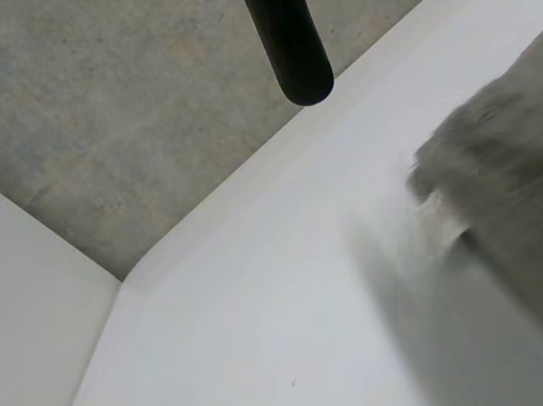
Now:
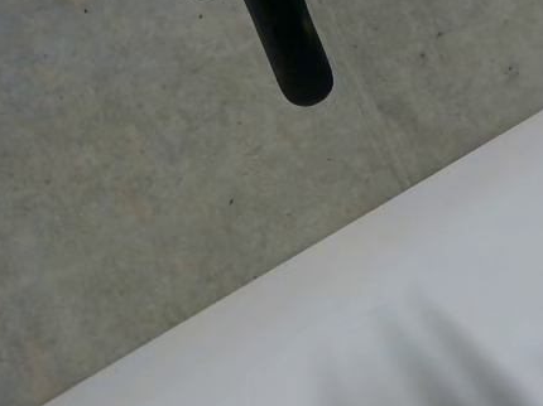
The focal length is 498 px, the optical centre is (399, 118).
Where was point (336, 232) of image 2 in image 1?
[380, 38]
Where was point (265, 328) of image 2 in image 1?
[349, 112]
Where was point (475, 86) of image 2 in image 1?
out of view
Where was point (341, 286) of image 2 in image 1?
[408, 61]
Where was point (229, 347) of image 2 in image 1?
[320, 135]
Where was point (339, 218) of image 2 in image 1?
[379, 26]
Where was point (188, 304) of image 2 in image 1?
[263, 129]
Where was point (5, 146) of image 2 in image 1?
[48, 13]
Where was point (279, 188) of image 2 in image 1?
[317, 6]
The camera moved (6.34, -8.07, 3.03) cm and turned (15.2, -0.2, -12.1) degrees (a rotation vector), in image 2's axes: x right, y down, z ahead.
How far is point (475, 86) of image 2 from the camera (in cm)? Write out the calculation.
Match in image 1: out of view, so can't triangulate
Depth ≈ 70.8 cm
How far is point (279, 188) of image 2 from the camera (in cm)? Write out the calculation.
Match in image 1: (317, 6)
Lens distortion: small
With the camera's turn undone = (317, 6) rotated by (-15.2, 0.2, 12.1) degrees = (332, 125)
Shift in y = 125 - 188 = -63 px
Pixels from centre = 125 - 118 = 7 px
Depth = (focal length * move down - pixels from centre * move ahead) / shift = (498 * (-8.07) - 7 * 3.03) / (-63) = (-4018.86 - 21.21) / (-63) = -4040.07 / (-63) = 64.1 cm
